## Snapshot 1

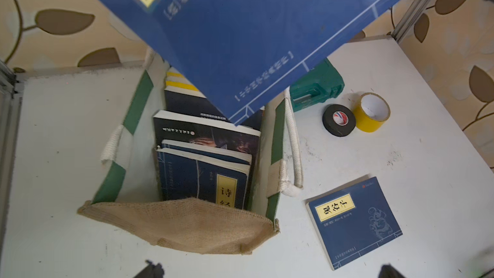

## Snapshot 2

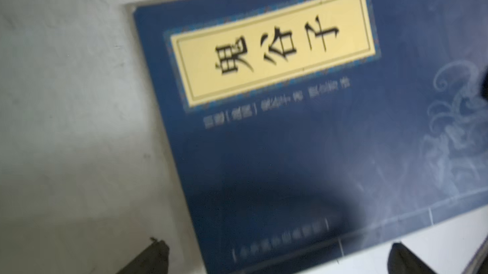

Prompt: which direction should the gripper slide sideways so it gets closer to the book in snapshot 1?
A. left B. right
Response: B

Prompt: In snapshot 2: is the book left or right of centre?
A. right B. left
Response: A

